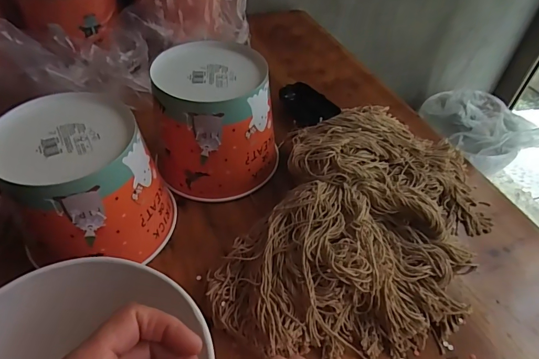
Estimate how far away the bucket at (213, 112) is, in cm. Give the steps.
Edges: (213, 41), (213, 202)
True span ≈ 19.9 cm
Span in the image = 202 - 41 = 161 px
Focal length ≈ 380 px
Distance = focal length × true span / span in the image = 380 × 19.9 / 161 = 47.0 cm
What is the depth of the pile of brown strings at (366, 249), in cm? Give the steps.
Edges: (214, 270), (474, 268)
True span ≈ 28.7 cm
Span in the image = √((474 - 214)² + (270 - 268)²) = 260 px
Distance = focal length × true span / span in the image = 380 × 28.7 / 260 = 41.9 cm
